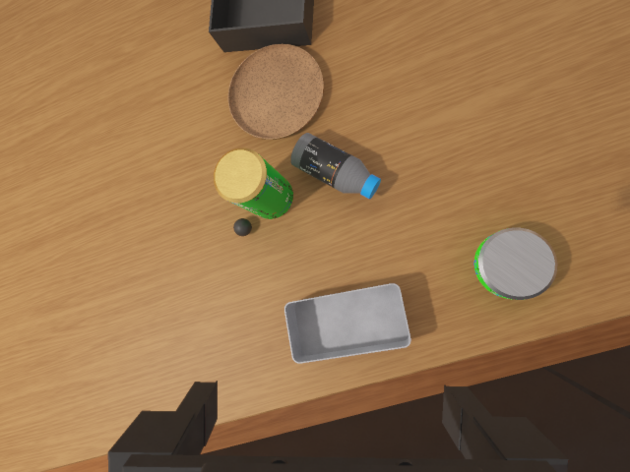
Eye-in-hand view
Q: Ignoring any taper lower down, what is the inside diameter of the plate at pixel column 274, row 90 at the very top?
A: 14.5 centimeters
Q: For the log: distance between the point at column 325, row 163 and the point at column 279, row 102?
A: 14.6 centimeters
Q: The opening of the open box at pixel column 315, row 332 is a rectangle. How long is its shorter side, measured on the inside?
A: 7.3 centimeters
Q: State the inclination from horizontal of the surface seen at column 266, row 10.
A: 0°
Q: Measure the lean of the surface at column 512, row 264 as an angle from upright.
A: 90°
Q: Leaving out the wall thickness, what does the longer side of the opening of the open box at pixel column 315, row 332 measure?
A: 14.5 centimeters
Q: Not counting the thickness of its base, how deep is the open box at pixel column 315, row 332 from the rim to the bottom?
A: 4.4 centimeters
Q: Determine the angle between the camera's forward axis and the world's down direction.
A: 14°
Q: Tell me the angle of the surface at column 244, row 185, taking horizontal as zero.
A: 0°
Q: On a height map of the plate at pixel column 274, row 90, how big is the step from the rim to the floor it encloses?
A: 1.2 centimeters
